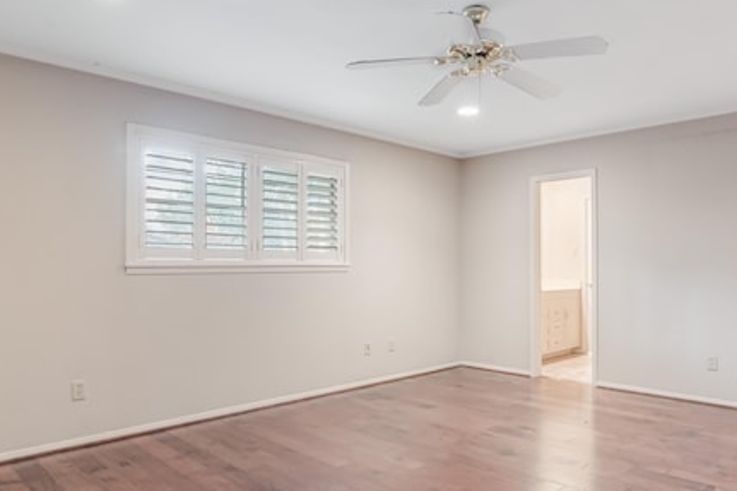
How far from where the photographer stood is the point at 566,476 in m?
2.95

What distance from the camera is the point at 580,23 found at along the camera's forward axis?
9.56 feet

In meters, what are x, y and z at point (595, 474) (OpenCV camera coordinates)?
(1.31, 1.32, 2.96)

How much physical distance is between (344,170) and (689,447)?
3720 millimetres

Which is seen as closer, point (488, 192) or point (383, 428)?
point (383, 428)

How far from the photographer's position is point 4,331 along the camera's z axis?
3.58 metres

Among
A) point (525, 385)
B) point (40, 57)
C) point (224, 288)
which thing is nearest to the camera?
point (40, 57)

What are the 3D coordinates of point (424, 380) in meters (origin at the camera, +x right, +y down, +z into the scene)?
(0.61, 1.44, 5.70)

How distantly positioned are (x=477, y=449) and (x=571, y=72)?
8.60 ft

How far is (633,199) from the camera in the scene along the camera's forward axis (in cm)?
501

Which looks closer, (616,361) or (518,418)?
(518,418)

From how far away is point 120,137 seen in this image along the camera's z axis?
406cm

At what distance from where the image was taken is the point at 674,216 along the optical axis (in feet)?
15.5

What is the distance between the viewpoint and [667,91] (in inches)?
157

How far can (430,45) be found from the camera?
10.9ft

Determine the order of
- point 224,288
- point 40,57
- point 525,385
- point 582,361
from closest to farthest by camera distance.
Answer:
point 40,57 → point 224,288 → point 525,385 → point 582,361

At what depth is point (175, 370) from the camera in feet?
13.9

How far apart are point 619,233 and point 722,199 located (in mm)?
942

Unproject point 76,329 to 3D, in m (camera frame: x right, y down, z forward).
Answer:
(-1.92, 0.56, 3.82)

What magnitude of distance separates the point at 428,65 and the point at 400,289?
2.82m

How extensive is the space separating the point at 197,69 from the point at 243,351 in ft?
7.20

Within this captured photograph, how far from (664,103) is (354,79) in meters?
2.52
